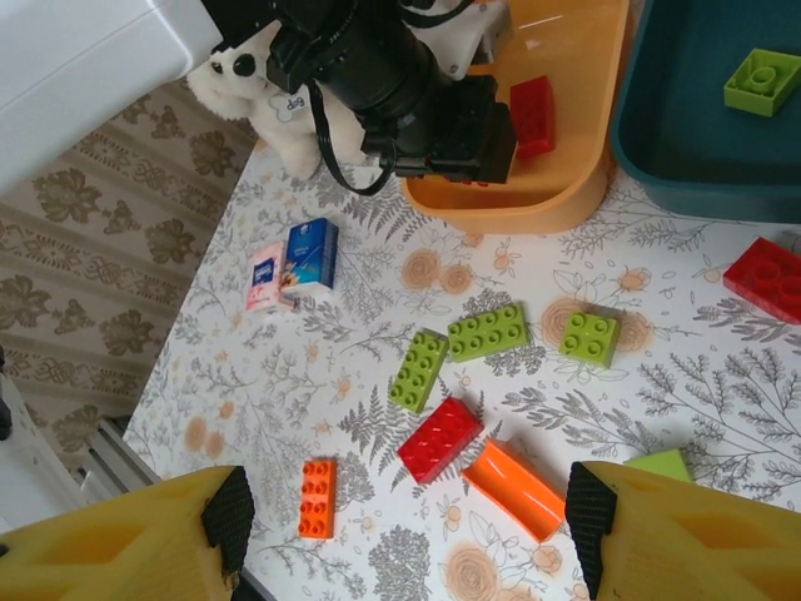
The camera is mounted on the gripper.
Taking its longest dimension, the green lego @ column 498, row 331 measures about 6cm.
Based on the photo, the length of the green brick @ column 409, row 391 is estimated at 6cm.
The green lego @ column 498, row 331 has a width of 3cm.
